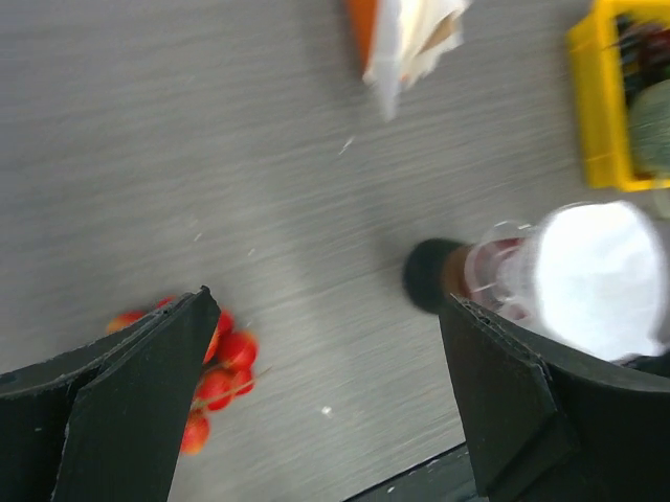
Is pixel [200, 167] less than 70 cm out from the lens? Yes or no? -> yes
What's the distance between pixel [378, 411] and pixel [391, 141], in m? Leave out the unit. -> 0.307
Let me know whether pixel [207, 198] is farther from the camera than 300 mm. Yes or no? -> yes
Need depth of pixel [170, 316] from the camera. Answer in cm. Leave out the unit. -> 11.8
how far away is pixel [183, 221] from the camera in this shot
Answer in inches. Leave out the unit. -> 16.1
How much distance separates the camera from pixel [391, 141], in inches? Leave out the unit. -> 18.7
